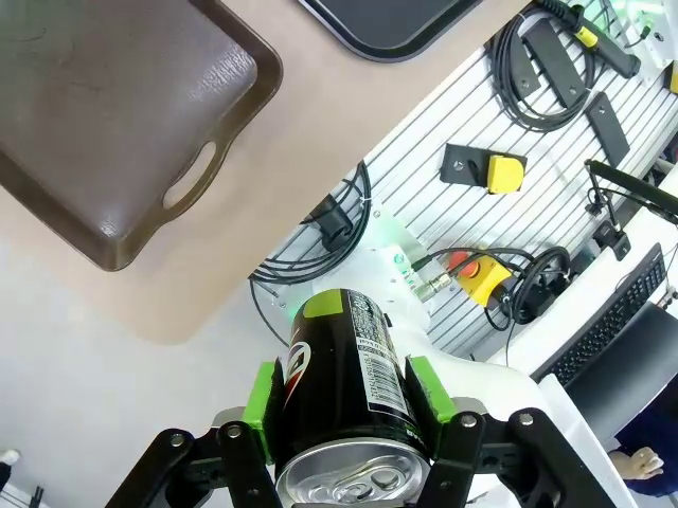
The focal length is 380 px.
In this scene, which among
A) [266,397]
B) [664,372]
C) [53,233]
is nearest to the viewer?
[266,397]

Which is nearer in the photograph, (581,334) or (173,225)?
(173,225)

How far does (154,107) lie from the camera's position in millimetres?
311

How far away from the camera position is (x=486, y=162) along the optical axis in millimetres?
558

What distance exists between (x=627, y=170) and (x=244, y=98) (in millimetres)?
776

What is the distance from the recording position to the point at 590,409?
2.550 ft

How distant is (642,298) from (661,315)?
0.079 metres

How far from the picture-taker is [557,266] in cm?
70.1

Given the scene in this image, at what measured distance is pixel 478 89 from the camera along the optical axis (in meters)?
0.509

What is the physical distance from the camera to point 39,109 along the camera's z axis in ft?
0.898

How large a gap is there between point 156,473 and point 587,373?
1037 mm

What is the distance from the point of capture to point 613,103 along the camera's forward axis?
1.830ft

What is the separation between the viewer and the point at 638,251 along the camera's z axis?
69.3 cm

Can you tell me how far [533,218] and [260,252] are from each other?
0.511 metres

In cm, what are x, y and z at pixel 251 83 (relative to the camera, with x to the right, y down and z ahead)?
(-8.9, -17.9, 32.3)

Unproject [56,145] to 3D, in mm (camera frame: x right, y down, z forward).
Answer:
(-299, -132, 299)

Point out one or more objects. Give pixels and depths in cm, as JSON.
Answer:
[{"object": "held can", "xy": [339, 370], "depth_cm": 12.4}]

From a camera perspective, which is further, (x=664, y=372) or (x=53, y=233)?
(x=664, y=372)
